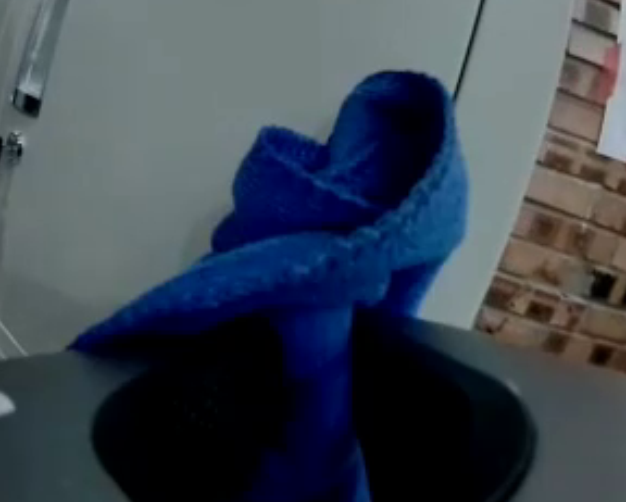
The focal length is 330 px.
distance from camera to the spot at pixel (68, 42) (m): 0.131
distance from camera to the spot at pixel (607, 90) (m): 0.379
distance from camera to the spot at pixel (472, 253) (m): 0.104
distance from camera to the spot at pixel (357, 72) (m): 0.097
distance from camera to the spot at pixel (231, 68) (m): 0.109
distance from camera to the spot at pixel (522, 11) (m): 0.076
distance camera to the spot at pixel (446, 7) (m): 0.083
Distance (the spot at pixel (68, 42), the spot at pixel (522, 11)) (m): 0.218
